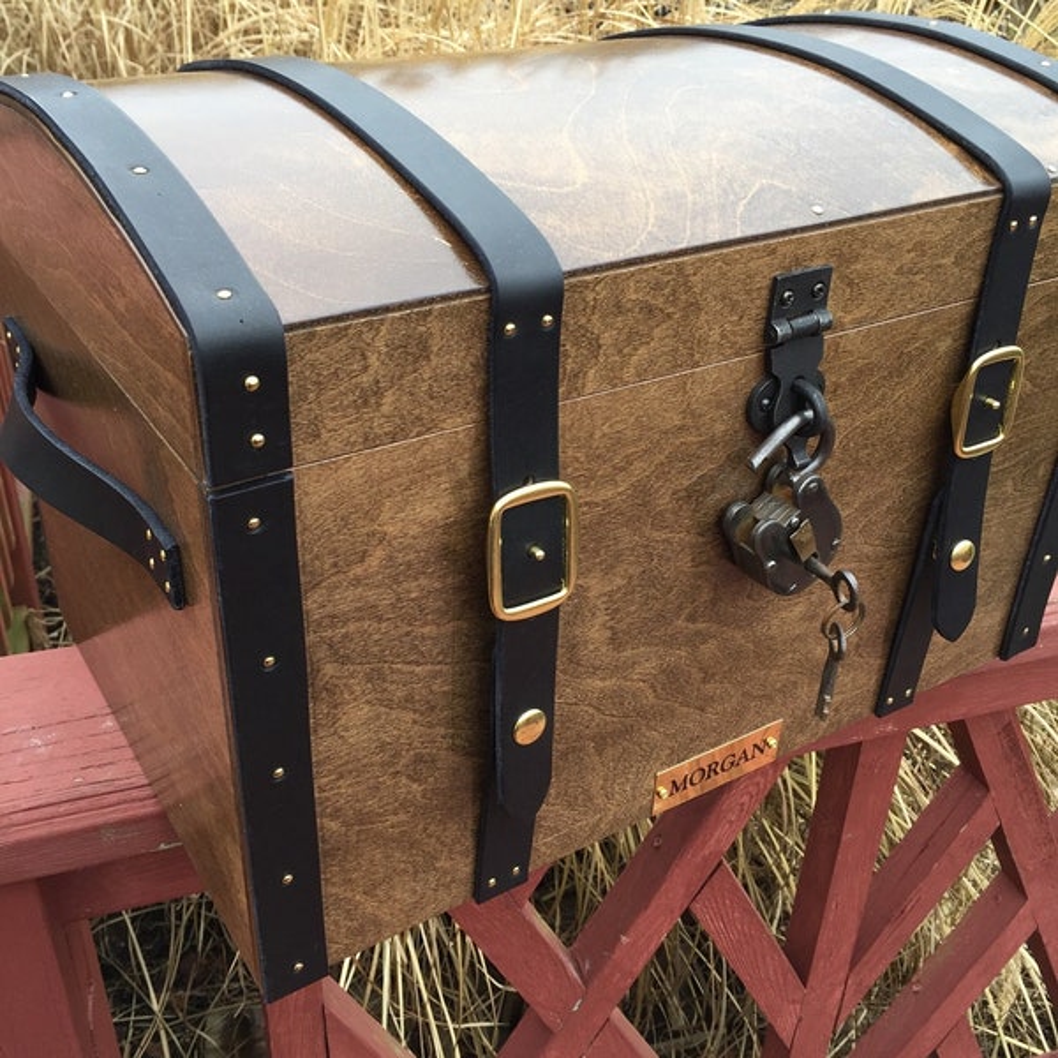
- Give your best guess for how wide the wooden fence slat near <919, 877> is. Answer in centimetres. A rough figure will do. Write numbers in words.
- Four centimetres.
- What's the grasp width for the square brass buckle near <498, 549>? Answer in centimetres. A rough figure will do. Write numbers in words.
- Three centimetres.
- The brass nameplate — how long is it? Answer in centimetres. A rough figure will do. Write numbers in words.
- Six centimetres.
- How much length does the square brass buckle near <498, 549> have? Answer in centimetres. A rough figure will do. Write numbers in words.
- Five centimetres.
